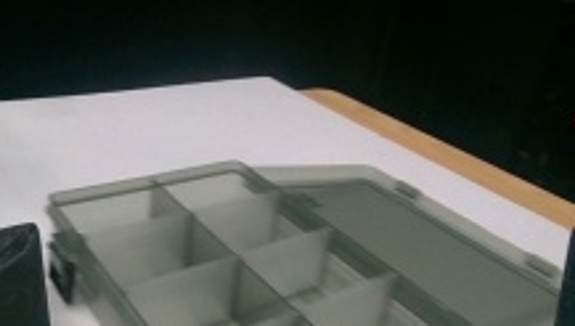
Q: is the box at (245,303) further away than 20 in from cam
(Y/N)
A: N
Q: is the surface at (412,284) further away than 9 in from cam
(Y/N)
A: Y
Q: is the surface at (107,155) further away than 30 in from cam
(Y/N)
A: N
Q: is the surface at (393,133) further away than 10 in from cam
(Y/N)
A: Y
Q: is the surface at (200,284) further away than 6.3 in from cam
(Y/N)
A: Y
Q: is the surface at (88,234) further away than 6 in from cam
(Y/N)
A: Y
